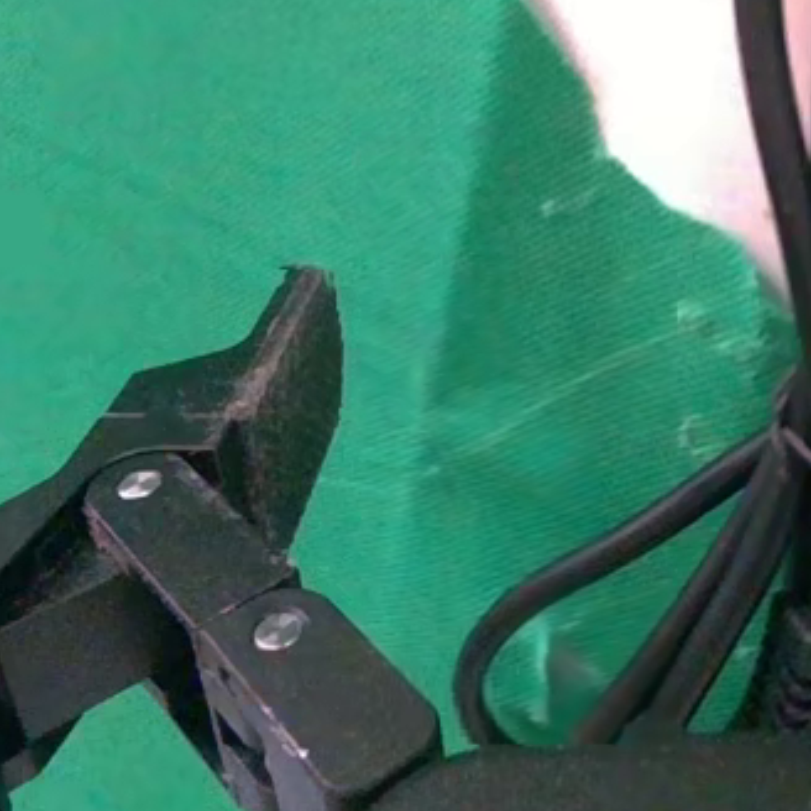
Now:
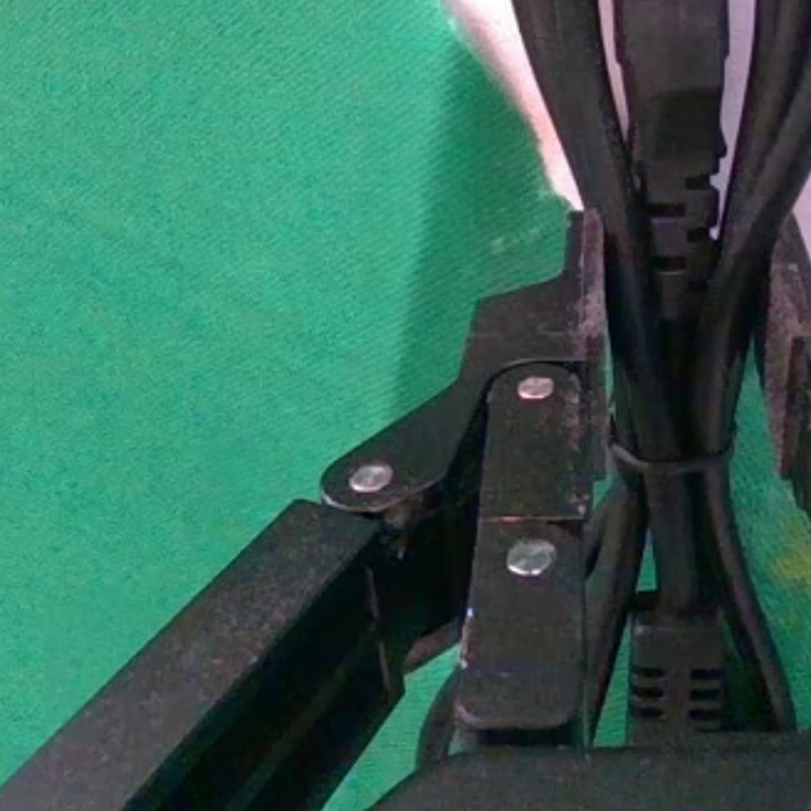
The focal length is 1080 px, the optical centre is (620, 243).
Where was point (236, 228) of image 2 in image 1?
[275, 186]
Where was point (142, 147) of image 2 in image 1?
[179, 100]
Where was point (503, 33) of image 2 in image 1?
out of view
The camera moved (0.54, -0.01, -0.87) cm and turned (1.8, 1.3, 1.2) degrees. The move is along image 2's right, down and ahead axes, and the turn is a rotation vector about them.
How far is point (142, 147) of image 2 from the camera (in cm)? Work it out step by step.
Same point in image 1: (179, 100)
Lens distortion: small
Without the rotation = (179, 100) rotated by (-1.8, -1.3, -1.2) degrees = (149, 143)
Shift in x = 149 - 142 = 7 px, too small to triangulate
Estimated depth ≈ 22.6 cm
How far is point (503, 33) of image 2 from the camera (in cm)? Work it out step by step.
Same point in image 1: out of view, so can't triangulate
Estimated depth ≈ 18.6 cm
